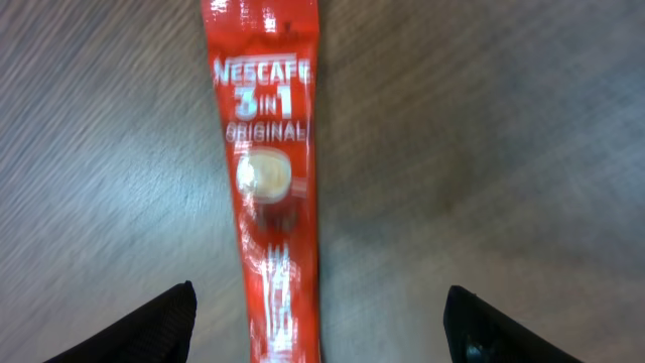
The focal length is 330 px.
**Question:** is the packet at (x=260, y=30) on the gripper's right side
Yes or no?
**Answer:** No

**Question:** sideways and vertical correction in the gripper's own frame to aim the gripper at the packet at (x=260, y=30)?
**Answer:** 1.7 centimeters left, 7.1 centimeters up

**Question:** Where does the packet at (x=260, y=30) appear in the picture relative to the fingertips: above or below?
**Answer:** Above

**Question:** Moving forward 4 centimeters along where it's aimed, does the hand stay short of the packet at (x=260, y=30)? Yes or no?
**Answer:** No

